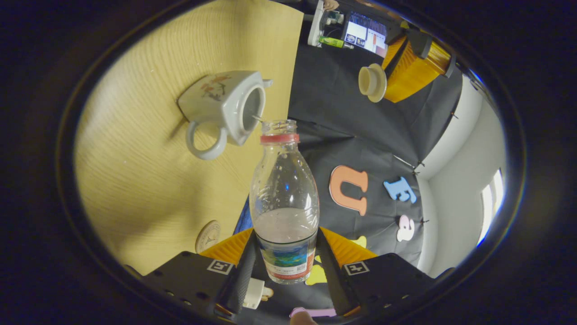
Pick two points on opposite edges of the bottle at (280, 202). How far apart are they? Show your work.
True size ≈ 5.3 cm
Edge pixels: (250, 205), (319, 199)
Apparent size = √((319 - 250)² + (205 - 199)²) = 69 px
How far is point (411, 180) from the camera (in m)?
0.80
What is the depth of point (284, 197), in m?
0.10
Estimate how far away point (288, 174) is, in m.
0.10
